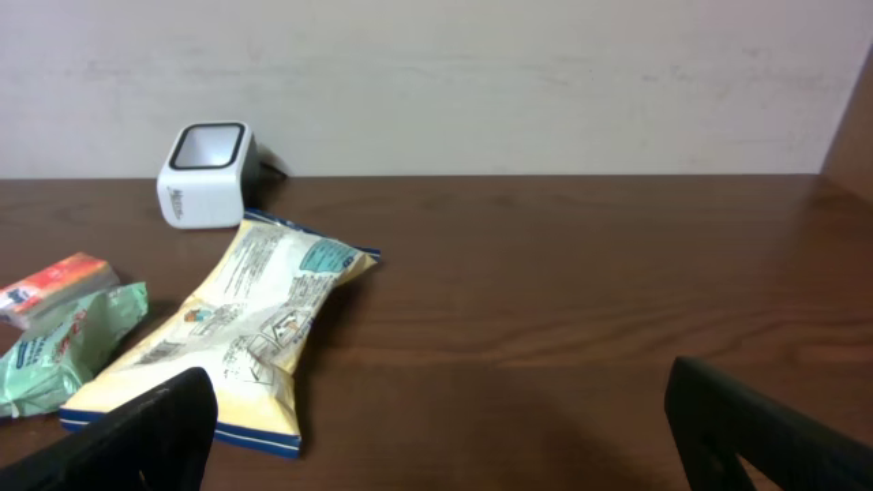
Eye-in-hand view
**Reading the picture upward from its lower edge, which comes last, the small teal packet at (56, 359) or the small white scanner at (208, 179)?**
the small white scanner

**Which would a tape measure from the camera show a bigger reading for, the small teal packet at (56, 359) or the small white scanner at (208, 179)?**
the small white scanner

